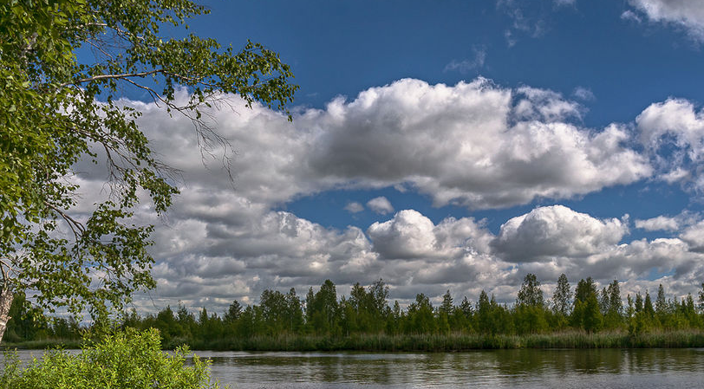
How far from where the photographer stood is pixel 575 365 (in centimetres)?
5931

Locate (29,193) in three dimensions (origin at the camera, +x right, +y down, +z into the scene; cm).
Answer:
(-559, 0, 1117)

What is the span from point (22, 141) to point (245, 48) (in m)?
7.14

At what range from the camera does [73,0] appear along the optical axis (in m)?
7.34

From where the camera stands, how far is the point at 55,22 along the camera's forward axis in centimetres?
703

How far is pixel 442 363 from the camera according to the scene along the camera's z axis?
65206 millimetres

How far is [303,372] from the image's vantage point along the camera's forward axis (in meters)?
53.5

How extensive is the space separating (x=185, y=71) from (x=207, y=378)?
25.0ft

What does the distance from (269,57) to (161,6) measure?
9.71 feet

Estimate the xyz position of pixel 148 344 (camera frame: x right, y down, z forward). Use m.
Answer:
(-5.02, 3.70, 15.76)

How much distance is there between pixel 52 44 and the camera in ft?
29.4

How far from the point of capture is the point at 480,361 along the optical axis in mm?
66636

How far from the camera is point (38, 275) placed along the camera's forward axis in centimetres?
1381

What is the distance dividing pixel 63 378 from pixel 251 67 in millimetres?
8390

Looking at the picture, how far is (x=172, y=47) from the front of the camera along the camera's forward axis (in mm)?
15284

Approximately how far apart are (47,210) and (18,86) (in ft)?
19.8

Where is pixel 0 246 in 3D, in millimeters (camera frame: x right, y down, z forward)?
(-6765, 1011, 12324)

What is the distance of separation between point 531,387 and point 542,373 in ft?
38.2
